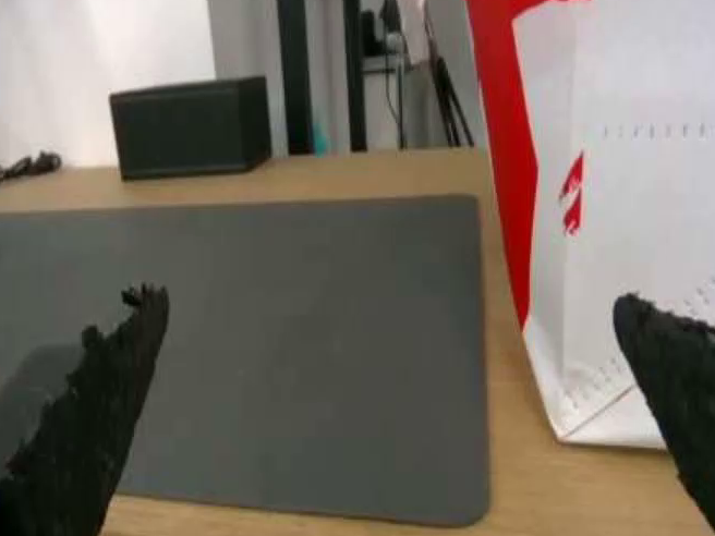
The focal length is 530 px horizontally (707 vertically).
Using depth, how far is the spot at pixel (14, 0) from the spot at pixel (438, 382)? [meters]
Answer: 0.967 m
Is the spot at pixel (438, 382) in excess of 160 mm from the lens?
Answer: yes
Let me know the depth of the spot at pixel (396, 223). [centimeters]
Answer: 49.5 cm
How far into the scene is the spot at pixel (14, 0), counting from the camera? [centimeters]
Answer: 90.1 cm
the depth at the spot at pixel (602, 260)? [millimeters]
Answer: 201 mm
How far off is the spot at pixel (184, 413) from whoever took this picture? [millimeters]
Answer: 264 mm
